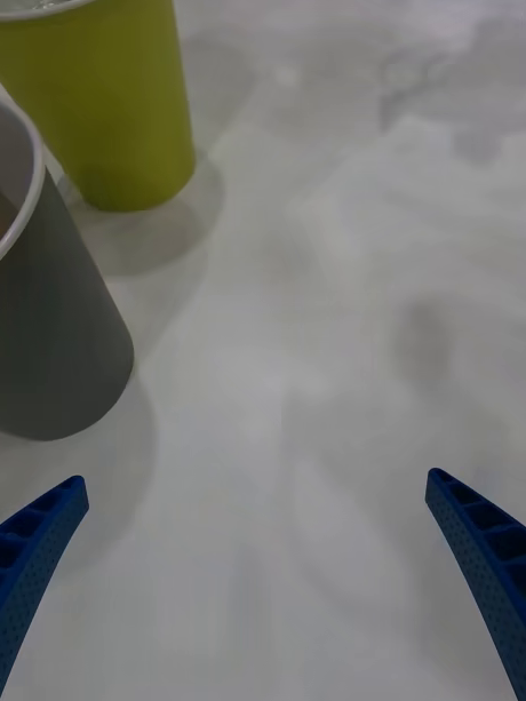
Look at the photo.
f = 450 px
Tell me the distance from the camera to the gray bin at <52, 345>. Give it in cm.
31
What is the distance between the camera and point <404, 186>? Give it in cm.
53
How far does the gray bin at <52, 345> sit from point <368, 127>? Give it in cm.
48
